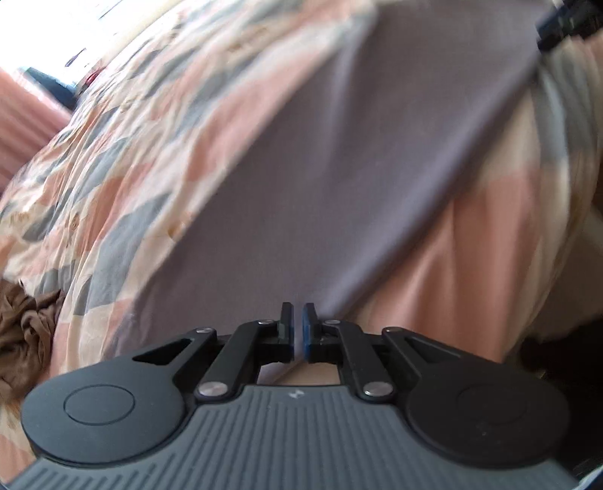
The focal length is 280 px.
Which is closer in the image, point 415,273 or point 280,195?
point 415,273

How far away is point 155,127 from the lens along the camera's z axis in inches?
15.93

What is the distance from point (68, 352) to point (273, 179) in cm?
33.7

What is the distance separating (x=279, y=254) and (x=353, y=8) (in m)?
0.412

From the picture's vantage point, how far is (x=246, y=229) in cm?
20.7

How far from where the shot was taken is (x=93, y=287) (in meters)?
0.282

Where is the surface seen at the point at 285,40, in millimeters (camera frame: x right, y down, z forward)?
(-16, -302, 344)

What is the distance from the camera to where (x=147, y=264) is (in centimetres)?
24.5

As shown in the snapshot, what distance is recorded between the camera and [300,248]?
185 mm

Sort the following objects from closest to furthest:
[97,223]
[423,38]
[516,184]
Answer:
[516,184]
[423,38]
[97,223]

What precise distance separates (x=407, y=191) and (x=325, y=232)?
0.060 m

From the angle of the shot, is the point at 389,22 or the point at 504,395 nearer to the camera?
the point at 504,395

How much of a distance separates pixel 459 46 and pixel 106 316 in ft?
1.468

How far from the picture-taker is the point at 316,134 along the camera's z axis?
0.208 meters

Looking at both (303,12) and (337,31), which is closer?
(337,31)

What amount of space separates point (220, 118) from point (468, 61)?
0.273m

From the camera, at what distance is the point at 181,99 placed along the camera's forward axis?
15.86 inches

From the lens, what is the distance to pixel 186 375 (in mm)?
68

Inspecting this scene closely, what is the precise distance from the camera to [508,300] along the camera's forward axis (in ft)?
0.427

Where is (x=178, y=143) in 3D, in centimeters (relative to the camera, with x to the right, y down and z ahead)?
(-15.7, -13.5, 34.1)

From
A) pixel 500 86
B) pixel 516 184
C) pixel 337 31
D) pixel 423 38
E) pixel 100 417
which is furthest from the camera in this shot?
pixel 337 31

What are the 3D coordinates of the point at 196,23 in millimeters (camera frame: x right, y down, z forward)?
(-298, -662, 620)

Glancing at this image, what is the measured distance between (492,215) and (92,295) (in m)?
0.395
